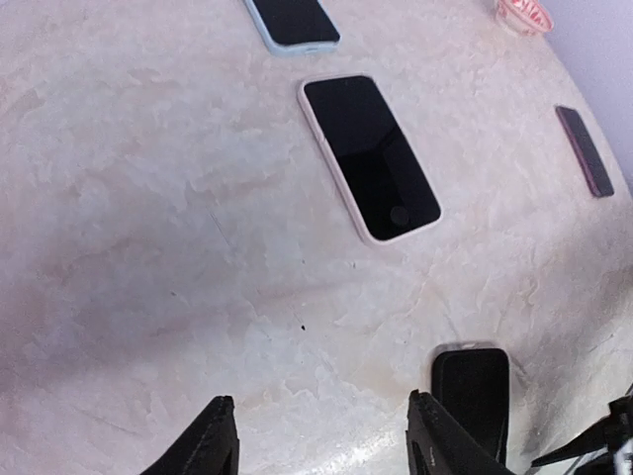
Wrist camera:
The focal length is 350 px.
The gap from the gripper tips to the phone seen at (381, 180) is around 19.8 centimeters.
The fingertips would draw even with the pink case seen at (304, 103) after a forward move of 22.9 centimeters.
Aligning the claw with the pink case in the gripper's own frame takes 1.1 centimeters left and 6.7 centimeters up.
